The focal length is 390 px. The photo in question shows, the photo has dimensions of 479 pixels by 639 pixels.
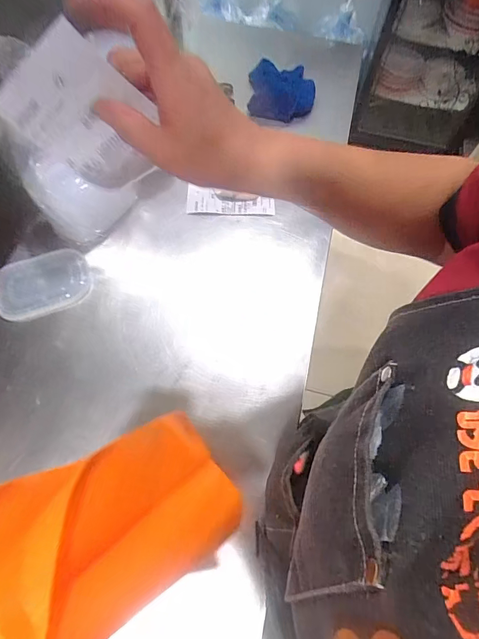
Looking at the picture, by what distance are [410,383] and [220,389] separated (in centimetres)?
37.5

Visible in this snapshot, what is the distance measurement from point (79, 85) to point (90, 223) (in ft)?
1.300

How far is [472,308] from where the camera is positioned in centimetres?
20.2

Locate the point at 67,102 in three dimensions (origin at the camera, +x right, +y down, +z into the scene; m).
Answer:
(-0.111, -0.140, 0.248)

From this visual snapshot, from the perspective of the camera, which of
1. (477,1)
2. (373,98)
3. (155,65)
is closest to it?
(155,65)

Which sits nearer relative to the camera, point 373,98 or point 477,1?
point 477,1

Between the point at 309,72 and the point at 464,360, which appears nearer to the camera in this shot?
the point at 464,360

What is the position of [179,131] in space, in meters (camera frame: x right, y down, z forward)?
(-0.037, -0.116, 0.235)

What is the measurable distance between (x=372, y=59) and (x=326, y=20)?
204 mm

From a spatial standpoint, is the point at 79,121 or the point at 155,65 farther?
the point at 79,121

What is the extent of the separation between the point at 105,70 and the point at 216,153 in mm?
81

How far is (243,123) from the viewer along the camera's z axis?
0.861 feet

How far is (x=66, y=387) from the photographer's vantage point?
1.827ft

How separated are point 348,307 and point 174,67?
113.3 cm

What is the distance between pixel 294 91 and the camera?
2.331 ft

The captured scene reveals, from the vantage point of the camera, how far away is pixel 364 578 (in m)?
0.164

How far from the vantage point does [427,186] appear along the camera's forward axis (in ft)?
1.041

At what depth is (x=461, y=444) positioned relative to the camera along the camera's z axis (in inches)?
6.15

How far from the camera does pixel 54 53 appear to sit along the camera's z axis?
0.226m

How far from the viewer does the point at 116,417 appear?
54.0cm

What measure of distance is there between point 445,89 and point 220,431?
1542mm

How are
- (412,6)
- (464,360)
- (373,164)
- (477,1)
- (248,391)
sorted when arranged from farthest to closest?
(412,6)
(477,1)
(248,391)
(373,164)
(464,360)

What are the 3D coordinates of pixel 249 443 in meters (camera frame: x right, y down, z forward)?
(0.014, 0.162, 0.516)
